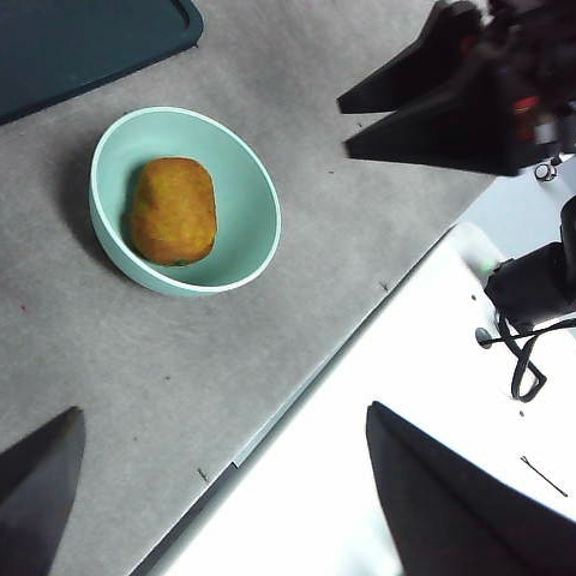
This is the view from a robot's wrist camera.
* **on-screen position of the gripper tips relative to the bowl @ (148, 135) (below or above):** below
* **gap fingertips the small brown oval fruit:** 22 cm
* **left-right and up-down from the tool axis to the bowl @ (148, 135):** 5 cm to the left, 4 cm up
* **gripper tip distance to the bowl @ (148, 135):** 26 cm
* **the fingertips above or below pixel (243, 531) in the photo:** above
